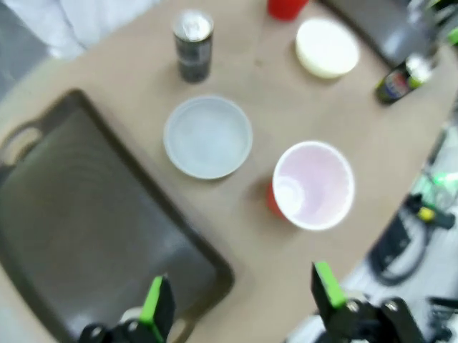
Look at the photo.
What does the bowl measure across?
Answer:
11.6 centimetres
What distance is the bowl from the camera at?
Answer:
35.0 centimetres
